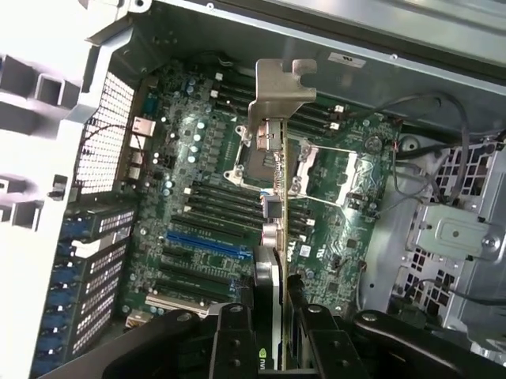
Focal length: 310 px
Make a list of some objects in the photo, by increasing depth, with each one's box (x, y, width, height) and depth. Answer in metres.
- black cable: [344, 92, 98, 30], 0.273 m
- black cable: [404, 279, 102, 27], 0.308 m
- black memory slot: [218, 92, 111, 36], 0.367 m
- black memory slot: [218, 82, 112, 36], 0.371 m
- black memory slot: [171, 216, 73, 22], 0.371 m
- green motherboard: [118, 62, 280, 255], 0.372 m
- black memory slot: [214, 99, 113, 36], 0.373 m
- black memory slot: [193, 182, 66, 20], 0.376 m
- blue expansion slot: [166, 231, 85, 28], 0.377 m
- black memory slot: [187, 208, 75, 23], 0.378 m
- black memory slot: [188, 195, 74, 24], 0.378 m
- black memory slot: [191, 204, 72, 22], 0.378 m
- black memory slot: [155, 280, 75, 22], 0.382 m
- black memory slot: [158, 263, 71, 28], 0.382 m
- black cable: [397, 144, 62, 16], 0.390 m

